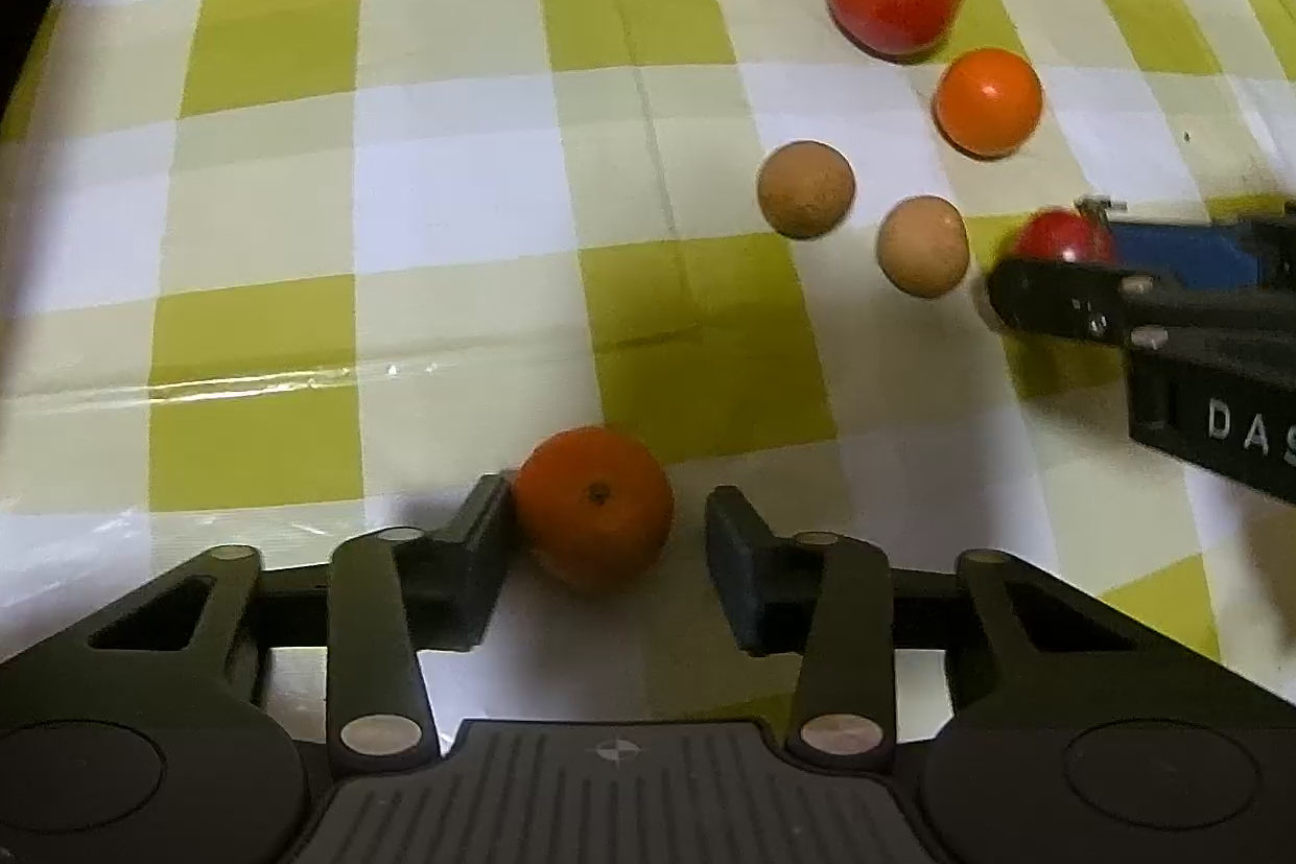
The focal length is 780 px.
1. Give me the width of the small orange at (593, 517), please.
3 cm
